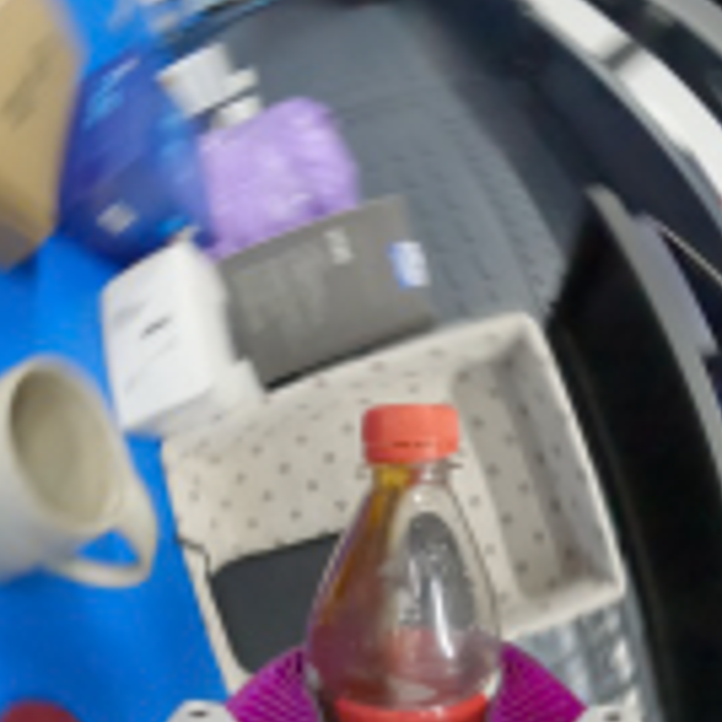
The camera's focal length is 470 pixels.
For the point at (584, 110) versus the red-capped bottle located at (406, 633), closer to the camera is the red-capped bottle located at (406, 633).
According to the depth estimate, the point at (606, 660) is 346 mm from the camera.
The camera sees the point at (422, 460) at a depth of 103 mm.
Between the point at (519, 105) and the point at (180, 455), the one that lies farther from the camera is the point at (519, 105).
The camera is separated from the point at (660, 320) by 315 mm.
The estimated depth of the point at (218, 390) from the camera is 364 mm.
